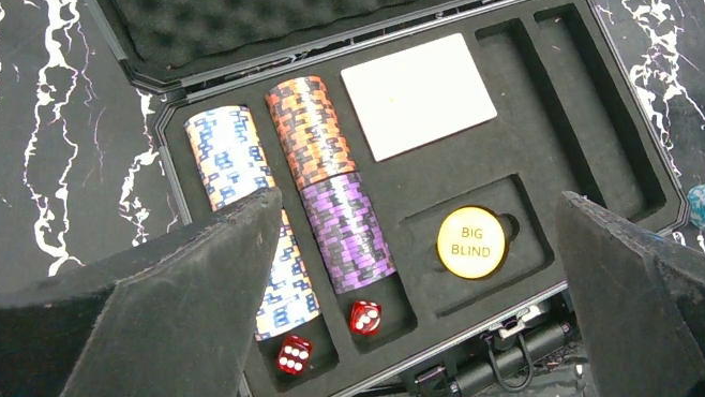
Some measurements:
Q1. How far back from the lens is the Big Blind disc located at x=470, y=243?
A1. About 12.7in.

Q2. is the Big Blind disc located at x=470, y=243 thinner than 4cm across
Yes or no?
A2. No.

